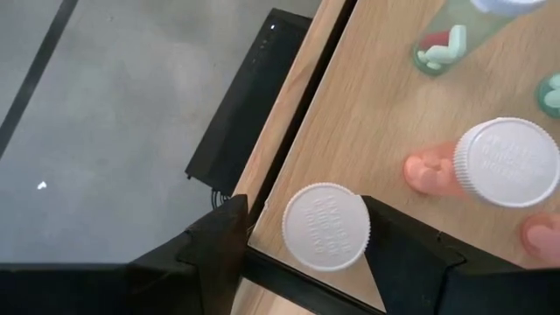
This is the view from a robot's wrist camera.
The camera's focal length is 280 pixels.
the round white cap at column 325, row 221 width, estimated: 23 mm
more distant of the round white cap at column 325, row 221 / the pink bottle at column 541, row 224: the pink bottle
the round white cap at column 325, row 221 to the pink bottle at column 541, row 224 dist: 116 mm
